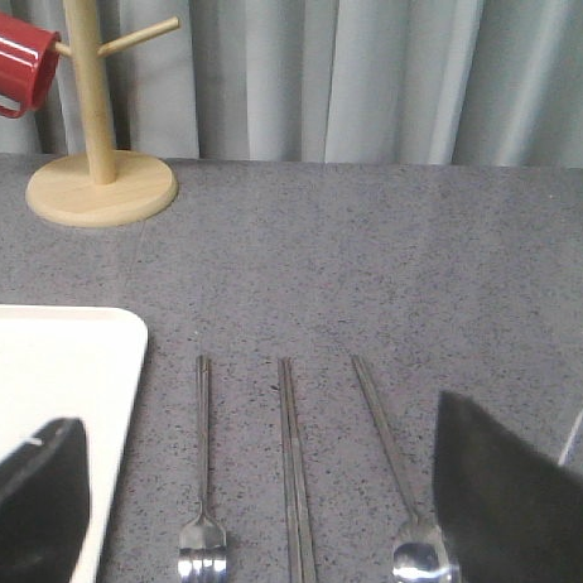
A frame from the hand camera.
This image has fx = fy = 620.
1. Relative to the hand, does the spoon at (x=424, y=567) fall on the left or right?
Right.
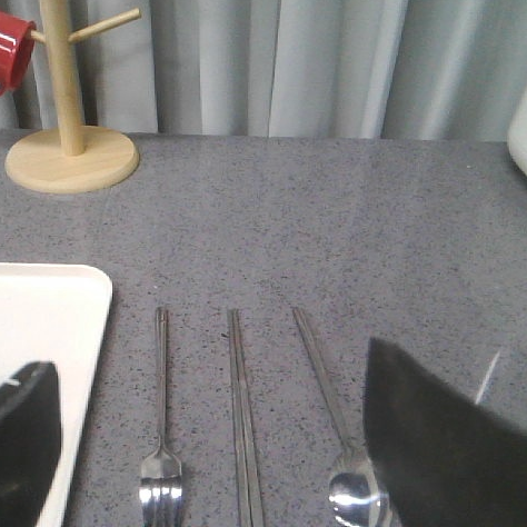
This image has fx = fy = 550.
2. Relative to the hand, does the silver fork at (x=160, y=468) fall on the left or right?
Left.
